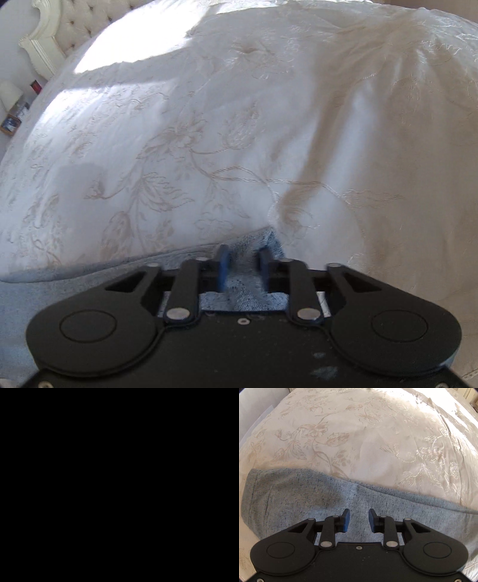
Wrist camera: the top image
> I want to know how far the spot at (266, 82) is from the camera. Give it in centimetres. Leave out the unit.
25.7
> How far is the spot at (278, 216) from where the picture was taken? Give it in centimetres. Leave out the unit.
18.9
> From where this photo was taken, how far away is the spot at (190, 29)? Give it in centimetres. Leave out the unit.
48.4
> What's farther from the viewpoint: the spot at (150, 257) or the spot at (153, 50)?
spot at (153, 50)
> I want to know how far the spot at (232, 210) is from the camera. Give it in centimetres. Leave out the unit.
20.2
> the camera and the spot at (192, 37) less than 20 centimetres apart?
no
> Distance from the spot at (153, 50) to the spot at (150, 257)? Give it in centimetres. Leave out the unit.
54.7
